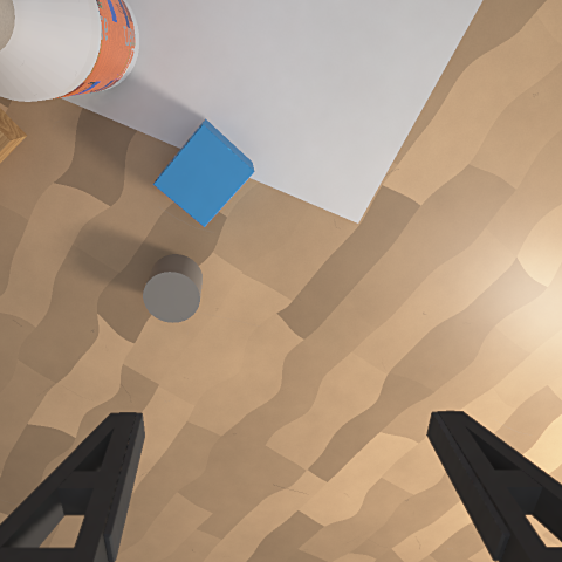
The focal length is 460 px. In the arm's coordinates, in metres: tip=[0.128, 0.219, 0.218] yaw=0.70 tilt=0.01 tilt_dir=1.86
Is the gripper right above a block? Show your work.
Block: at (205, 173)
Where the gripper would land: (246, 169)
Error right in the image ≈ -0.027 m
Error up in the image ≈ 0.004 m
Image right, in the arm's axes = (cos(yaw), sin(yaw)) = (cos(0.70), sin(0.70)) = (0.765, 0.644)
Image up, in the arm's axes = (-sin(yaw), cos(yaw)) = (-0.644, 0.765)
Move = error right * image right + error up * image up = -0.027 * (0.765, 0.644) + 0.004 * (-0.644, 0.765) = (-0.023, -0.014) m
Goal = tip + move = (0.128, 0.219) + (-0.023, -0.014) = (0.105, 0.205) m
Distance to move = sqrt((-0.023)^2 + (-0.014)^2) = 0.027 m
Lined up (within 0.02 m)? 0.027 >= 0.02, so no
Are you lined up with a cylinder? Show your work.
Cylinder: at (173, 288)
Where the gripper would land: (246, 169)
Error right in the image ≈ -0.051 m
Error up in the image ≈ -0.076 m
Image right, in the arm's axes = (cos(yaw), sin(yaw)) = (cos(0.70), sin(0.70)) = (0.765, 0.644)
Image up, in the arm's axes = (-sin(yaw), cos(yaw)) = (-0.644, 0.765)
Move = error right * image right + error up * image up = -0.051 * (0.765, 0.644) + (-0.076) * (-0.644, 0.765) = (0.010, -0.091) m
Goal = tip + move = (0.128, 0.219) + (0.010, -0.091) = (0.138, 0.128) m
Distance to move = sqrt(0.010^2 + (-0.091)^2) = 0.092 m
Lined up (within 0.02 m)? 0.092 >= 0.02, so no
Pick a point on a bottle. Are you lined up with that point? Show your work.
Bottle: at (32, 43)
Where the gripper would land: (246, 169)
Error right in the image ≈ -0.083 m
Error up in the image ≈ 0.072 m
Image right, in the arm's axes = (cos(yaw), sin(yaw)) = (cos(0.70), sin(0.70)) = (0.765, 0.644)
Image up, in the arm's axes = (-sin(yaw), cos(yaw)) = (-0.644, 0.765)
Move = error right * image right + error up * image up = -0.083 * (0.765, 0.644) + 0.072 * (-0.644, 0.765) = (-0.110, 0.002) m
Goal = tip + move = (0.128, 0.219) + (-0.110, 0.002) = (0.018, 0.221) m
Distance to move = sqrt((-0.110)^2 + 0.002^2) = 0.110 m
Lined up (within 0.02 m)? 0.110 >= 0.02, so no
